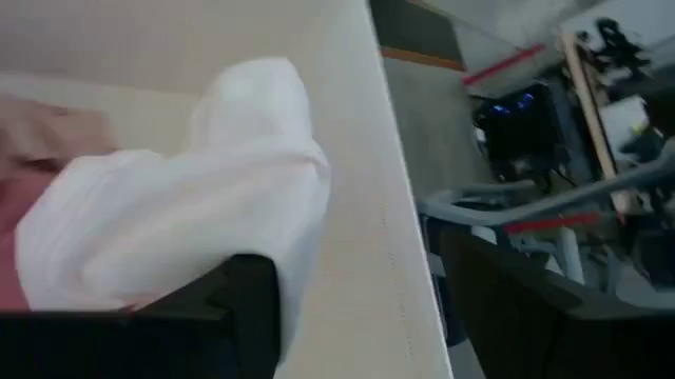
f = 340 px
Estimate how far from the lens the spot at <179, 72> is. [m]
0.33
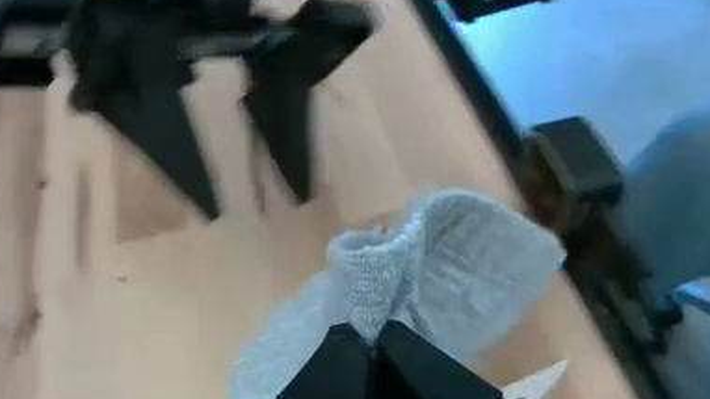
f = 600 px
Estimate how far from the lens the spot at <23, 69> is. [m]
0.25
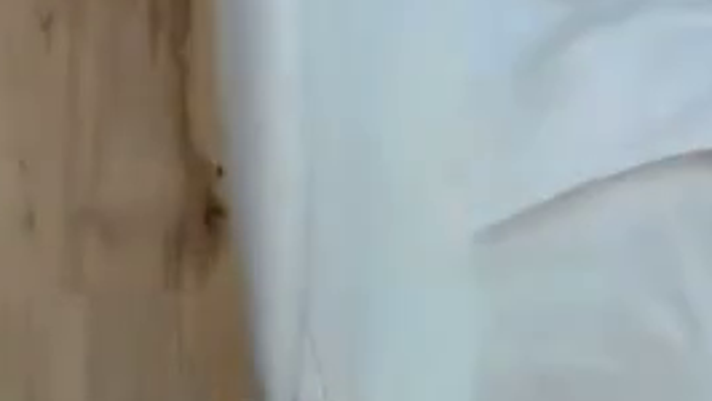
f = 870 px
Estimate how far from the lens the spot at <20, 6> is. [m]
0.24
